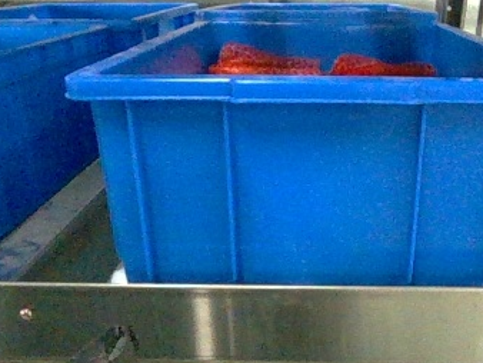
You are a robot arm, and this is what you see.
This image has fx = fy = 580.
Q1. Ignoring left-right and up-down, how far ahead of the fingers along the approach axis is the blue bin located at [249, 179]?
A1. 11.5 inches

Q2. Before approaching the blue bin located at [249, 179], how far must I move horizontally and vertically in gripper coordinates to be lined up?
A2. left by 2.2 inches, down by 4.5 inches

